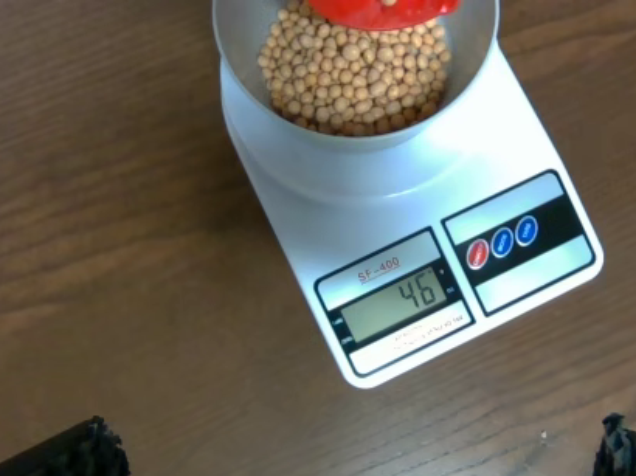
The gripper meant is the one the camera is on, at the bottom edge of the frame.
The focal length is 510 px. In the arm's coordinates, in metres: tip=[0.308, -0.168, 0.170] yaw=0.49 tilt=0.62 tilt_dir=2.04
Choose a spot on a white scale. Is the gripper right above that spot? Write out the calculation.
White scale: pixel (436, 233)
Spot straight below the gripper: (354, 395)
Offset right in the image ≈ 0.040 m
Offset up in the image ≈ 0.084 m
Image right, in the arm's axes = (cos(yaw), sin(yaw)) = (cos(0.49), sin(0.49)) = (0.882, 0.471)
Image up, in the arm's axes = (-sin(yaw), cos(yaw)) = (-0.471, 0.882)
Move = offset right × image right + offset up × image up = 0.040 × (0.882, 0.471) + 0.084 × (-0.471, 0.882) = (-0.004, 0.093) m
Goal = tip + move = (0.308, -0.168) + (-0.004, 0.093) = (0.304, -0.075) m
Distance to move = √((-0.004)² + 0.093²) = 0.093 m
Lined up (within 0.02 m)? 0.093 ≥ 0.02, so no
